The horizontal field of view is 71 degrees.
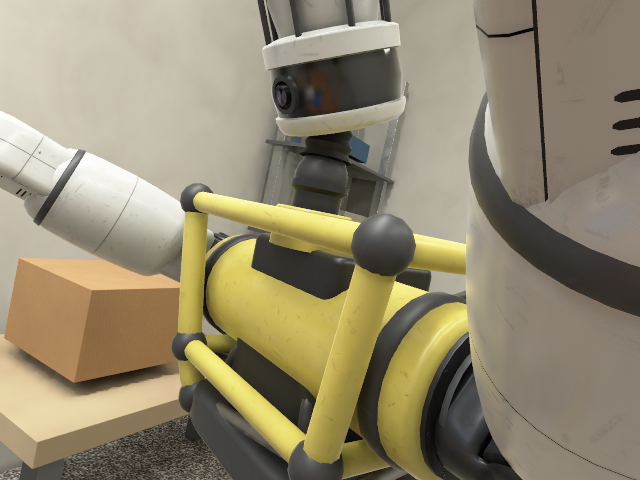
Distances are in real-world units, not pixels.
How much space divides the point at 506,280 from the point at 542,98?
6.5cm

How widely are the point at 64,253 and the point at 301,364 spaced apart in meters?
1.554

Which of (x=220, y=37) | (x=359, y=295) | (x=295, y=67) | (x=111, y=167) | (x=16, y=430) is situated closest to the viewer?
(x=359, y=295)

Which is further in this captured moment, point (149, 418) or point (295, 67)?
point (149, 418)

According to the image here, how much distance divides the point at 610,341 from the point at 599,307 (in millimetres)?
11

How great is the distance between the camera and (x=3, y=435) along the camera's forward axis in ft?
3.232

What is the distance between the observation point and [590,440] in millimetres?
156

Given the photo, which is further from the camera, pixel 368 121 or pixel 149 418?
pixel 149 418

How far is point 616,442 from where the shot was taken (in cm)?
14.8

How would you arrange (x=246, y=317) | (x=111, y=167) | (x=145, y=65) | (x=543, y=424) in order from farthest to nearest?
(x=145, y=65), (x=111, y=167), (x=246, y=317), (x=543, y=424)

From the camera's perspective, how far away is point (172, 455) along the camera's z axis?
2.039 m

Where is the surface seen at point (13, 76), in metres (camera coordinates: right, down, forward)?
(-1.002, -0.534, 1.463)

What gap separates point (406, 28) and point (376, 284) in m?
3.294

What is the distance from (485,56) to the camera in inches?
4.06

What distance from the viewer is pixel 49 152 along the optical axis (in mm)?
703

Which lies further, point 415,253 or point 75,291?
point 75,291

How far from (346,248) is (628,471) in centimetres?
27.0

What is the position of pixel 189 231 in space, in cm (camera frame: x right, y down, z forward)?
(-20.5, -1.3, 70.2)

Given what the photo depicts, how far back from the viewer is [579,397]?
14.3cm

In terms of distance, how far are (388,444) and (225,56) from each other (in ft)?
7.122

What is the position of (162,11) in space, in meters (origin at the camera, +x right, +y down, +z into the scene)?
(-0.658, -0.954, 1.870)

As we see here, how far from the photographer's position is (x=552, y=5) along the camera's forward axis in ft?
0.267

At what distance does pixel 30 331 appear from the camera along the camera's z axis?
1231 mm
